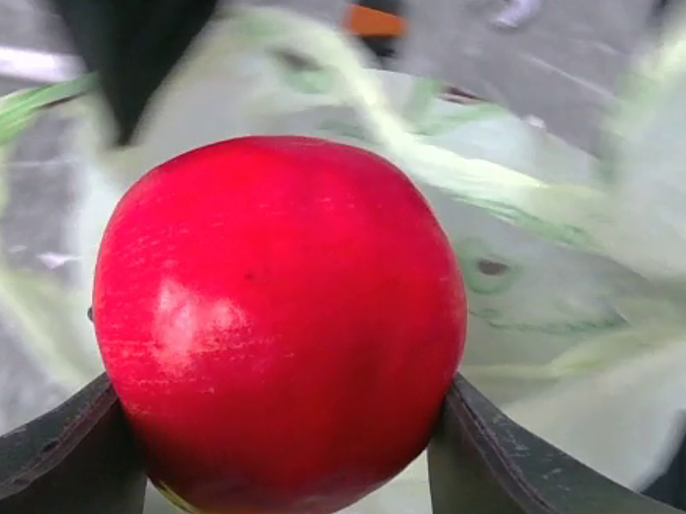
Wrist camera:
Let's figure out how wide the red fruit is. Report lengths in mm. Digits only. 66
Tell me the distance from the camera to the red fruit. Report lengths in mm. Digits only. 111
